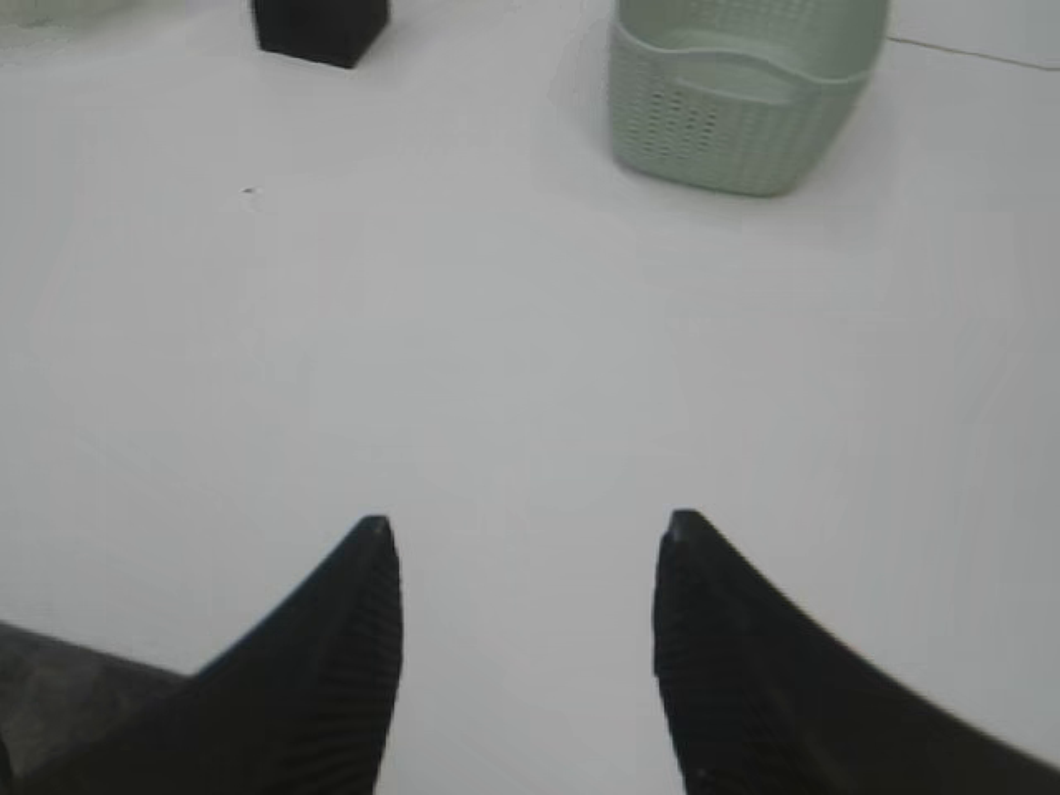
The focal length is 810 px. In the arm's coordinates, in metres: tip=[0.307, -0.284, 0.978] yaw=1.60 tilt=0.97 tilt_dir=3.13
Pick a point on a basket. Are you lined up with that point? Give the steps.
Basket: at (746, 93)
Going straight down, the gripper lands at: (484, 736)
Error right in the picture ≈ 0.139 m
Error up in the picture ≈ 0.317 m
Picture right, in the arm's axes = (cos(yaw), sin(yaw)) = (cos(1.60), sin(1.60)) = (-0.029, 1.000)
Picture up, in the arm's axes = (-sin(yaw), cos(yaw)) = (-1.000, -0.029)
Move = error right × picture right + error up × picture up = 0.139 × (-0.029, 1.000) + 0.317 × (-1.000, -0.029) = (-0.321, 0.130) m
Target = tip + move = (0.307, -0.284) + (-0.321, 0.130) = (-0.014, -0.154) m
Distance to move = √((-0.321)² + 0.130²) = 0.346 m
Lined up (within 0.02 m)? 0.346 ≥ 0.02, so no
